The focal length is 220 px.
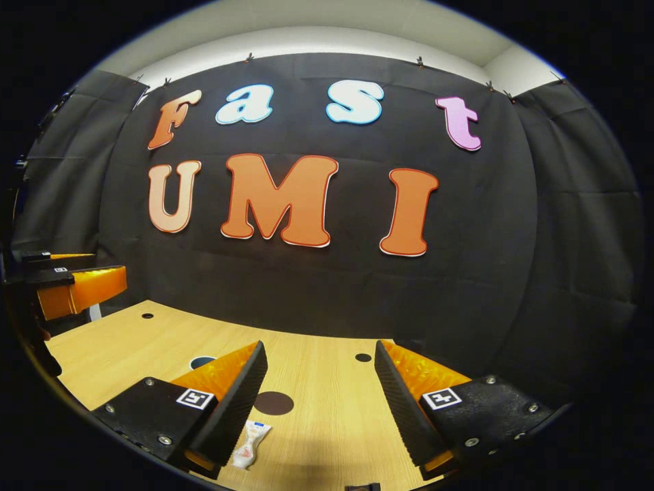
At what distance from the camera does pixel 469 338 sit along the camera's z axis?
0.564 meters

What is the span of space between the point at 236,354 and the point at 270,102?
0.808m

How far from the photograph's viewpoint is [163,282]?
68.9 cm

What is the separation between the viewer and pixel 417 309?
66.1 cm

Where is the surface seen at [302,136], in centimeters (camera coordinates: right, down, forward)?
(-7.3, -38.3, 60.1)

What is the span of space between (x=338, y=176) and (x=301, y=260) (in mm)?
302

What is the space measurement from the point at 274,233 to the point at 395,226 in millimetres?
359

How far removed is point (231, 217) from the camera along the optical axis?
2.096 ft

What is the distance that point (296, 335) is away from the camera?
69.9 centimetres

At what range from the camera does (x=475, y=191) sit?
0.592 meters

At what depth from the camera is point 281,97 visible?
585mm

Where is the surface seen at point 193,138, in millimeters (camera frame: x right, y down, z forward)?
(-488, -459, 608)

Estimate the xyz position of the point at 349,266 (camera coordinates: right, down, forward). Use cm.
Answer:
(6.8, 7.0, 64.8)

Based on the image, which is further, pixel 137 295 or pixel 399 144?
pixel 137 295

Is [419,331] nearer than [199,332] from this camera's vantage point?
No

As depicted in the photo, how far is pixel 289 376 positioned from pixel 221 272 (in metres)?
0.435

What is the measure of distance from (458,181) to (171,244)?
1029 millimetres

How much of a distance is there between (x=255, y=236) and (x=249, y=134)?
1.289 ft

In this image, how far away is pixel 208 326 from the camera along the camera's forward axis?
2.107ft

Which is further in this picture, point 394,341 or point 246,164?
point 394,341

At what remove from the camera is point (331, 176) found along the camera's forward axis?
610 mm
